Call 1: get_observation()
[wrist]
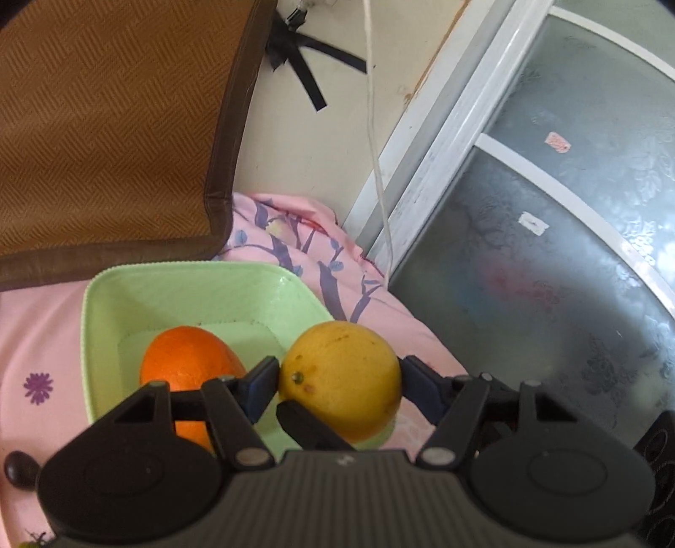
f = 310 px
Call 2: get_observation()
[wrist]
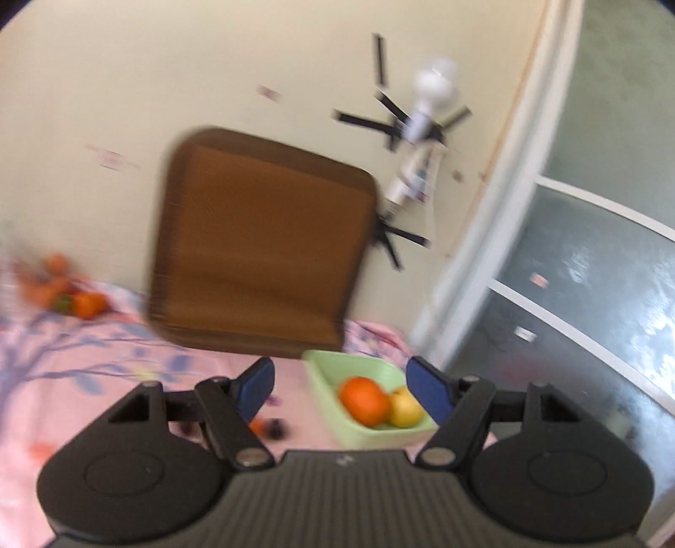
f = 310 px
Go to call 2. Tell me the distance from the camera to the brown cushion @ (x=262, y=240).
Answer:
49.9 cm
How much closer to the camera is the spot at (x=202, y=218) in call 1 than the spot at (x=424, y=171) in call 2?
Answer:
23.4 cm
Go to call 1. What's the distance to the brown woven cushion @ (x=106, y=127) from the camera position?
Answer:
20.2 cm
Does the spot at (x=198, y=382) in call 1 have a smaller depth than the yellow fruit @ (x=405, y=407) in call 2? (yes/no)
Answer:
yes
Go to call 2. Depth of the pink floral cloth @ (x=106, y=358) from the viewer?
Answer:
29.4 cm
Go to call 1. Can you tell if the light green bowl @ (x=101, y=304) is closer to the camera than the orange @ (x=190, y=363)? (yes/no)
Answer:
no
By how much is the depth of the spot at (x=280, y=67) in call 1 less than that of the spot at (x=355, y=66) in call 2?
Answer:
15.4 cm
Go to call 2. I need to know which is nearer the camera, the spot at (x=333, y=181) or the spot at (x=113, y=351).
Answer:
the spot at (x=113, y=351)
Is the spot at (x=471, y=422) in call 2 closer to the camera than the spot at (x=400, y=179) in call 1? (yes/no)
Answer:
yes
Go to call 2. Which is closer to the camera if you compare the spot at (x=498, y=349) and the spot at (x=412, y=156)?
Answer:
the spot at (x=412, y=156)
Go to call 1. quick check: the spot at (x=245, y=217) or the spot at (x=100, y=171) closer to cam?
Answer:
the spot at (x=100, y=171)
